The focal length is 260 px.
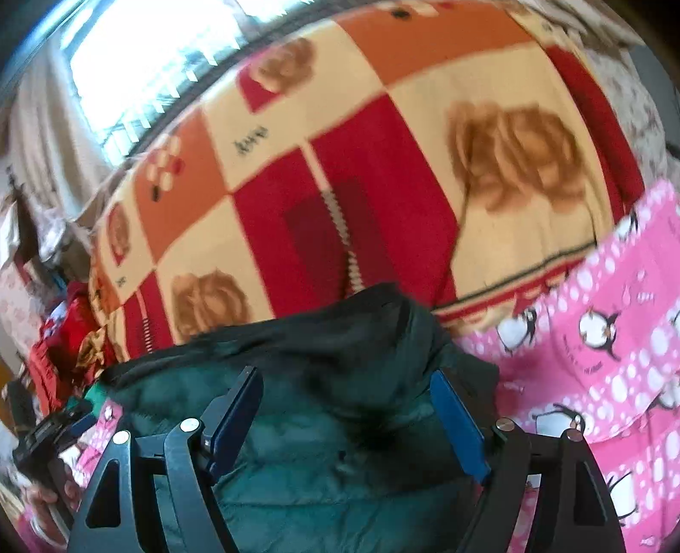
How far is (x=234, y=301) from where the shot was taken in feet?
1.22

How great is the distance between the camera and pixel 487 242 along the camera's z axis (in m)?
0.26

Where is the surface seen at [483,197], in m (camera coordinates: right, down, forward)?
(0.164, -0.095, 0.264)

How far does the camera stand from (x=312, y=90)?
290mm

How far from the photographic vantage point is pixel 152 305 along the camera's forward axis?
18.58 inches

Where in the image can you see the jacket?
(323, 425)

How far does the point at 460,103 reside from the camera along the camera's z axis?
0.25m

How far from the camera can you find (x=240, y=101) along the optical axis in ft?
1.06

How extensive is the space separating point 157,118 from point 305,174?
2.514 ft

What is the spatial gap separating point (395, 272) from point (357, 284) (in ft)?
0.15

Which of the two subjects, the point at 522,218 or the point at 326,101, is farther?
the point at 326,101

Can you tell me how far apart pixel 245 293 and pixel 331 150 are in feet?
0.74

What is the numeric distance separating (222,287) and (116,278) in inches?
17.40

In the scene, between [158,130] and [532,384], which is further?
[158,130]

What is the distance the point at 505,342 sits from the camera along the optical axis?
226 millimetres

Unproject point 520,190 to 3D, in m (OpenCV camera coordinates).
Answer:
(0.209, -0.106, 0.245)

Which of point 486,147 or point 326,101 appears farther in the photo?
point 326,101

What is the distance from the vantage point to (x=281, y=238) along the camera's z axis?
33.5 centimetres
